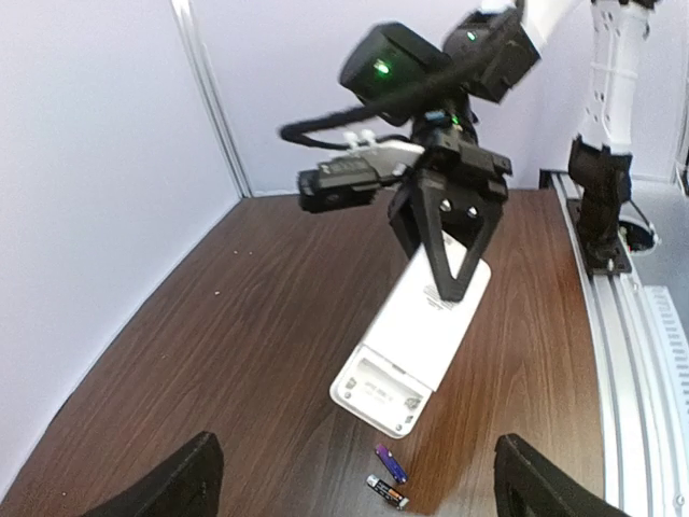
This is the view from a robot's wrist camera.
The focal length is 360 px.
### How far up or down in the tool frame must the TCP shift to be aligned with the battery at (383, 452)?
Down by 188mm

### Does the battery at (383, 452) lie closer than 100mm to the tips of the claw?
No

